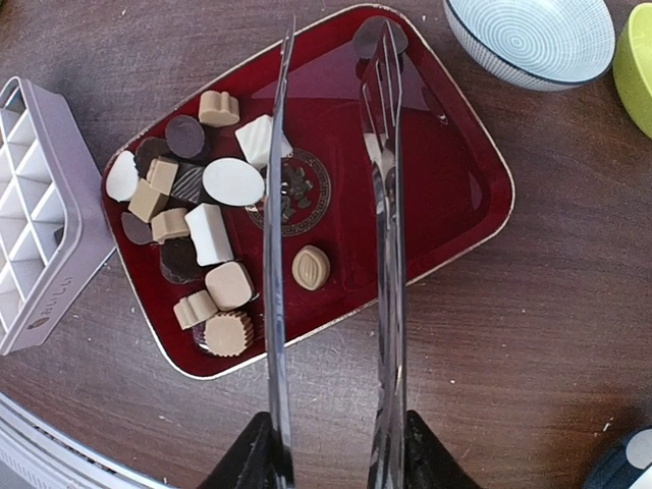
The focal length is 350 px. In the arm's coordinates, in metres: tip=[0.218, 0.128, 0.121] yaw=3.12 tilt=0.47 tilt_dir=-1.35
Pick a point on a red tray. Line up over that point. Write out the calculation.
Red tray: pixel (458, 178)
Going straight down, the gripper lands at: (358, 338)
Error right in the image ≈ 0.063 m
Error up in the image ≈ 0.095 m
Image right, in the arm's axes = (cos(yaw), sin(yaw)) = (cos(3.12), sin(3.12)) = (-1.000, 0.022)
Image up, in the arm's axes = (-sin(yaw), cos(yaw)) = (-0.022, -1.000)
Move = error right × image right + error up × image up = 0.063 × (-1.000, 0.022) + 0.095 × (-0.022, -1.000) = (-0.065, -0.094) m
New position = tip + move = (0.218, 0.128) + (-0.065, -0.094) = (0.153, 0.034) m
Length of the move = √((-0.065)² + (-0.094)²) = 0.114 m
Lined up to begin with (within 0.02 m)? 0.114 ≥ 0.02, so no
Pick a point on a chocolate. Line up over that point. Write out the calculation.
Chocolate: pixel (184, 131)
Going straight down, the gripper lands at: (358, 338)
Error right in the image ≈ -0.105 m
Error up in the image ≈ 0.131 m
Image right, in the arm's axes = (cos(yaw), sin(yaw)) = (cos(3.12), sin(3.12)) = (-1.000, 0.022)
Image up, in the arm's axes = (-sin(yaw), cos(yaw)) = (-0.022, -1.000)
Move = error right × image right + error up × image up = -0.105 × (-1.000, 0.022) + 0.131 × (-0.022, -1.000) = (0.102, -0.133) m
New position = tip + move = (0.218, 0.128) + (0.102, -0.133) = (0.320, -0.005) m
Length of the move = √(0.102² + (-0.133)²) = 0.168 m
Lined up to begin with (within 0.02 m)? 0.168 ≥ 0.02, so no
